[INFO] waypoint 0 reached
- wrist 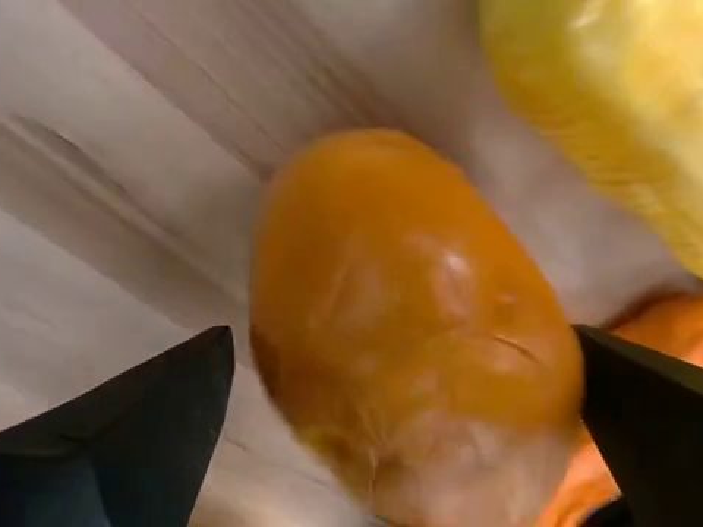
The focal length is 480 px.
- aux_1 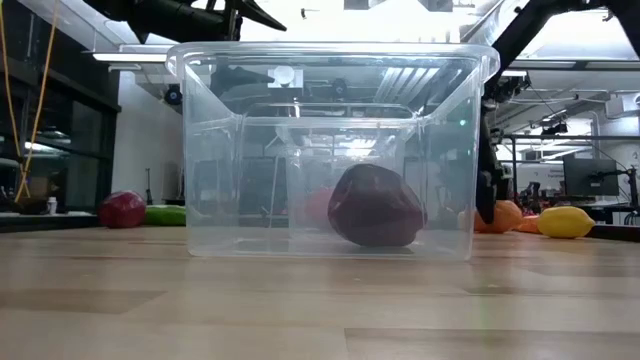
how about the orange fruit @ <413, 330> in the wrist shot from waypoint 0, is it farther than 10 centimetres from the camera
No.
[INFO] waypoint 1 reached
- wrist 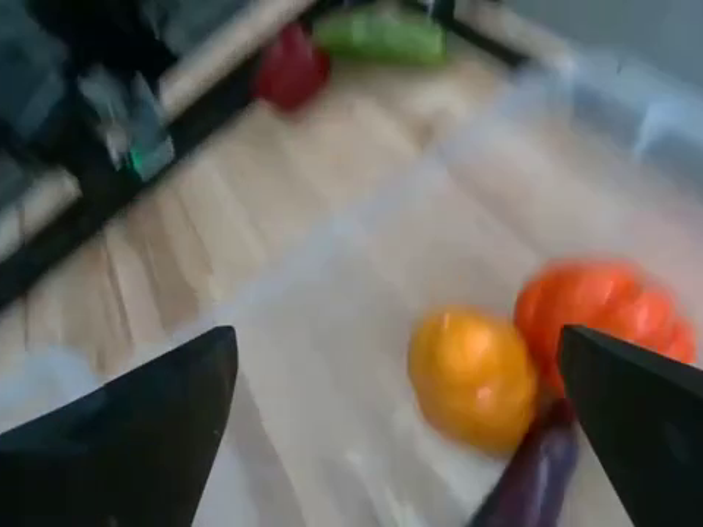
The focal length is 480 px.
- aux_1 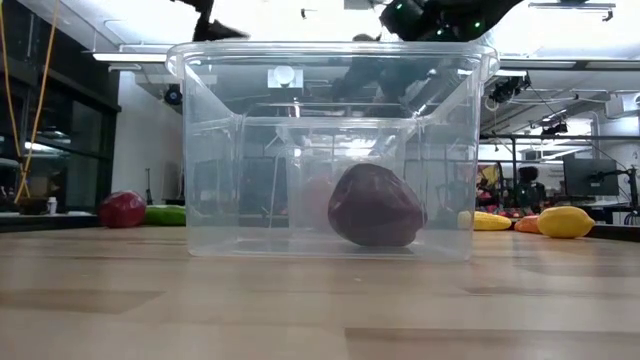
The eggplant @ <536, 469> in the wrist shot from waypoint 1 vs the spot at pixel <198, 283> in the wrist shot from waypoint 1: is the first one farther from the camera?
No.
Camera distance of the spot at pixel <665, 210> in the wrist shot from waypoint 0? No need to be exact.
11 centimetres.
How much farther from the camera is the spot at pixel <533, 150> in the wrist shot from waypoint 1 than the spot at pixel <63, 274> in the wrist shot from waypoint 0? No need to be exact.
23 centimetres.
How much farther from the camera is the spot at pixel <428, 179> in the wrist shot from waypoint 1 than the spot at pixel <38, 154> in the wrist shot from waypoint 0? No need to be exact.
28 centimetres.
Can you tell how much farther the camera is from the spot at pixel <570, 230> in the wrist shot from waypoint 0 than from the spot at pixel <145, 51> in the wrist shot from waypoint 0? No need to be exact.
4 centimetres.
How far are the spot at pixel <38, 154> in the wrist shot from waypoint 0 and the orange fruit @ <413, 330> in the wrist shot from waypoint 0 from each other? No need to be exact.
9 centimetres.
